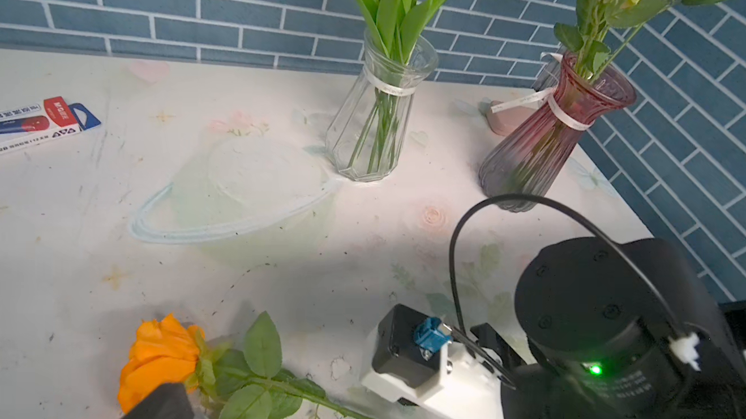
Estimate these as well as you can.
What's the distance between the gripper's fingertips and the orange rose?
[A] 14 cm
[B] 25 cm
B
